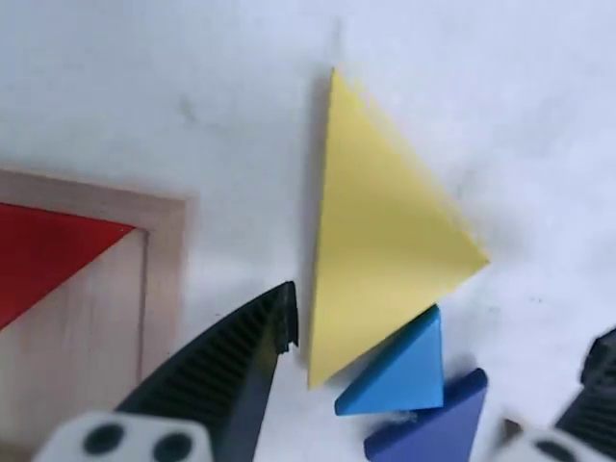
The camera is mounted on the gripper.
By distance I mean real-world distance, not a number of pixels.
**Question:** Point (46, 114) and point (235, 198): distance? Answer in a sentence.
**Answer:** The actual distance between point (46, 114) and point (235, 198) is close to 5.7 cm.

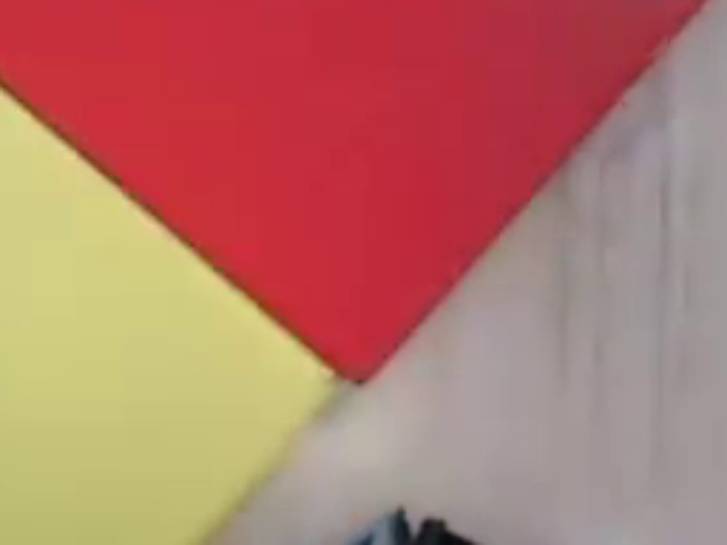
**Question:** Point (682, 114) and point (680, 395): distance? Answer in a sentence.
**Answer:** The actual distance between point (682, 114) and point (680, 395) is close to 2.7 cm.

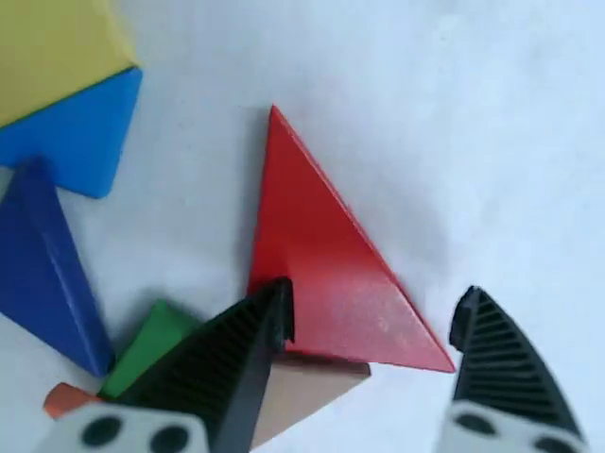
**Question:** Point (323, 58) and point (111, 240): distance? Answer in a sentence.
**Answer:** The actual distance between point (323, 58) and point (111, 240) is close to 8.2 cm.

